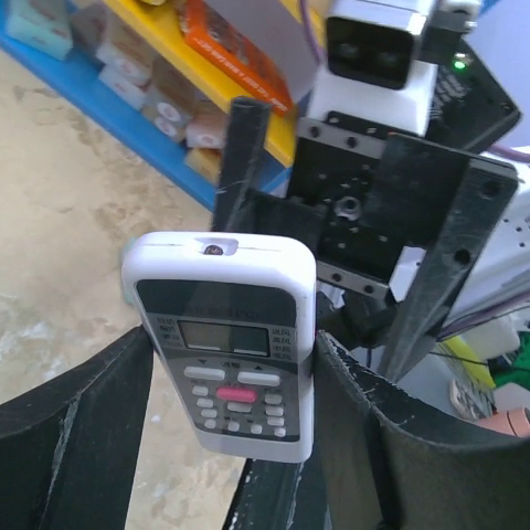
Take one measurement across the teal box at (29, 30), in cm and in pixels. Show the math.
Actual span ≈ 7.5 cm
Edge pixels: (6, 30), (70, 30)
Span in pixels = 70 - 6 = 64 px
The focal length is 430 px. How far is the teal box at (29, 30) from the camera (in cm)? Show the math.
Depth = focal length × actual span / span in pixels = 430 × 7.5 / 64 = 50.4 cm
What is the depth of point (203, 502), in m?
0.39
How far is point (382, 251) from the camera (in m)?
0.24
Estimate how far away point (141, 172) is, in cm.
57.2
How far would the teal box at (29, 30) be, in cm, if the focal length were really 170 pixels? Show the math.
Depth = focal length × actual span / span in pixels = 170 × 7.5 / 64 = 19.9 cm
